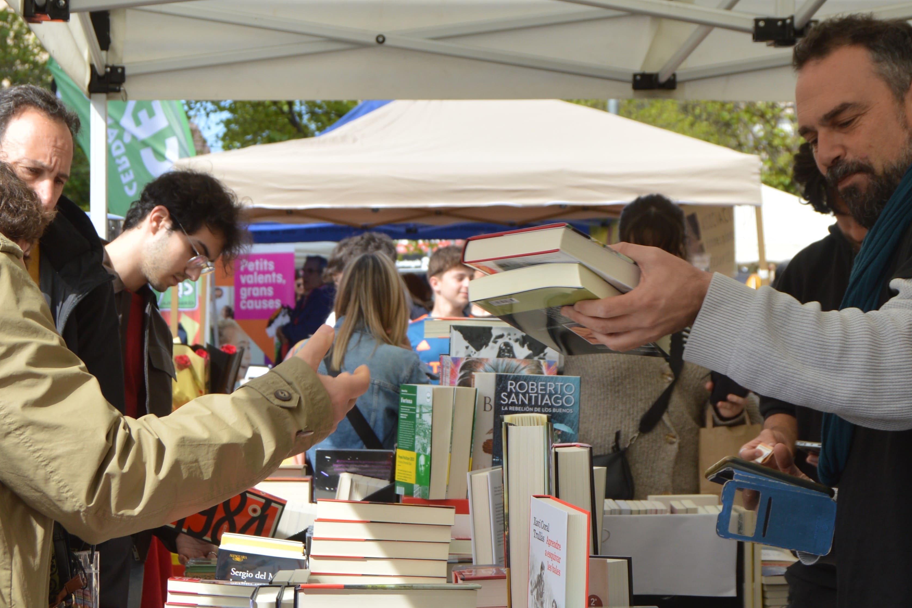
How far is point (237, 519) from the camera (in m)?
2.902
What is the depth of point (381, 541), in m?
2.205
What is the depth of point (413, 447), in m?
2.660
